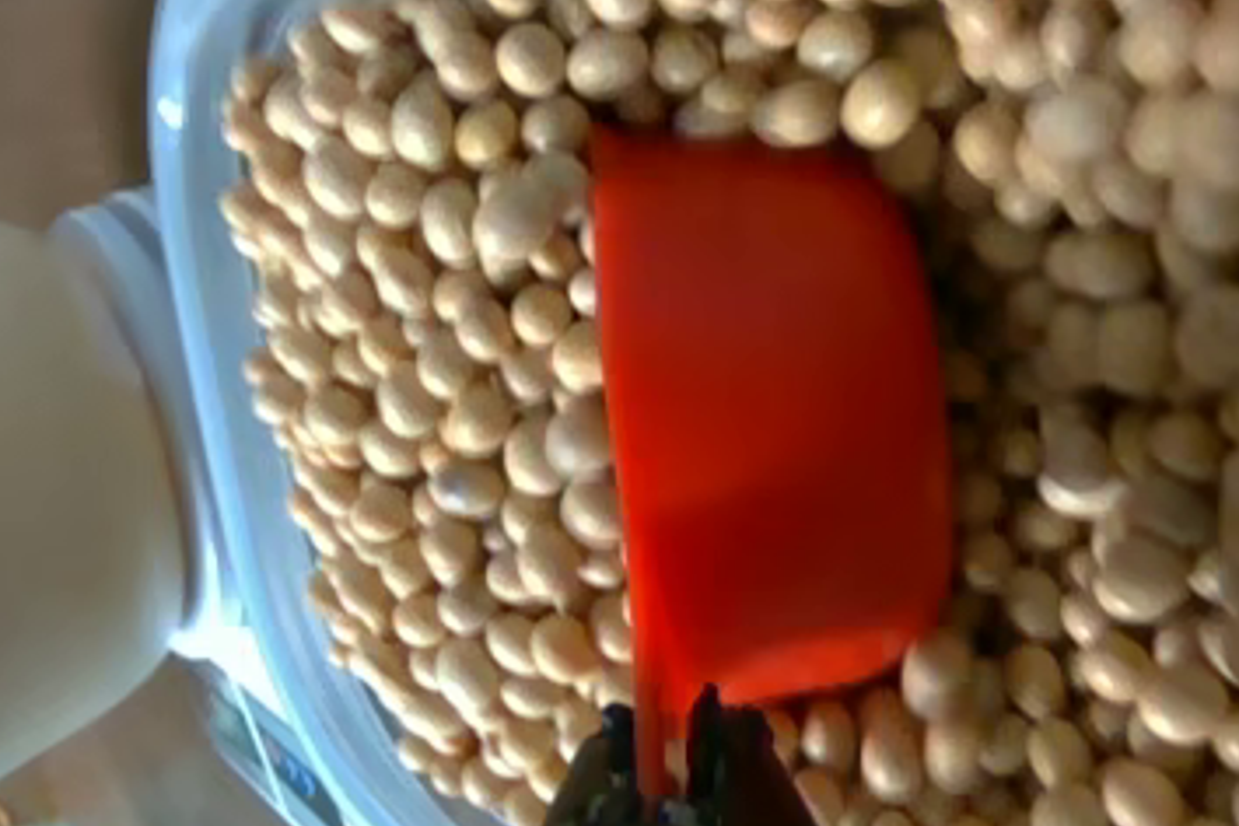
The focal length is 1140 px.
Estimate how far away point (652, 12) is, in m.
0.103
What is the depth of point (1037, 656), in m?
0.093
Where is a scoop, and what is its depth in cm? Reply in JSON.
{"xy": [764, 327], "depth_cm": 9.3}
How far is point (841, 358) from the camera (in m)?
0.093
